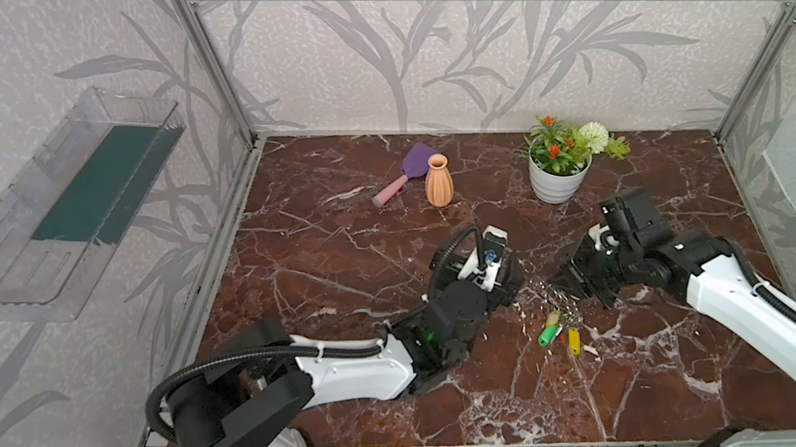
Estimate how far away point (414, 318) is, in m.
0.68
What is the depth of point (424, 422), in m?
0.82
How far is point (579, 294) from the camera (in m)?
0.74
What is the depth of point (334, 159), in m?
1.19
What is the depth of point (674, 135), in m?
1.24
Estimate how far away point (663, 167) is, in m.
1.17
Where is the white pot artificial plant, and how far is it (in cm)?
(560, 156), 99.3 cm
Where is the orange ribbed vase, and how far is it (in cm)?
(439, 187), 103.4 cm
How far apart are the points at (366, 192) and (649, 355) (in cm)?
66.3
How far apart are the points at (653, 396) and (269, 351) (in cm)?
65.1
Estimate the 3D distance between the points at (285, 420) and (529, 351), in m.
0.53
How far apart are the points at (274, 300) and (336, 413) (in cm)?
25.1
